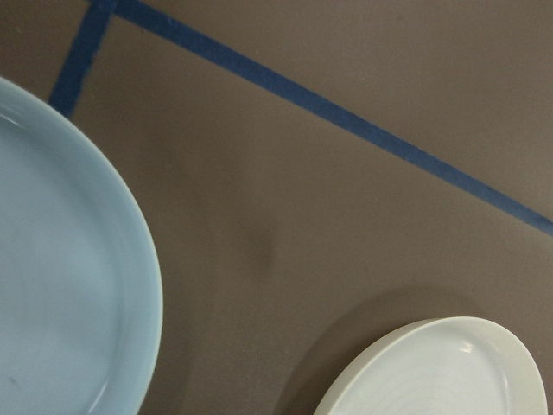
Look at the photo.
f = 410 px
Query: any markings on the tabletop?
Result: Blue tape lines
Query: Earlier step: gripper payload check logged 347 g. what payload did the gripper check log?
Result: 347 g
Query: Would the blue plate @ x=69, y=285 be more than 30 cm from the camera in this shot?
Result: no
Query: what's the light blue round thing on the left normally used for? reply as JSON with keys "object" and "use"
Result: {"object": "light blue plate", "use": "serving or holding food"}
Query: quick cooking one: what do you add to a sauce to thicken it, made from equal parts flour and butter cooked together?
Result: A roux
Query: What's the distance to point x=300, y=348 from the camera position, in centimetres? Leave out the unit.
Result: 20.7
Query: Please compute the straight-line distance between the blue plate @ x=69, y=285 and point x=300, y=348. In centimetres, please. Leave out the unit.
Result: 11.2
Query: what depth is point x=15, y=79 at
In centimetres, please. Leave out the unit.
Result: 15.2
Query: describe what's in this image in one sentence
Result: A brown surface marked with strips of blue tape, with part of a light blue round dish at the left edge and part of a white dish at the bottom right.
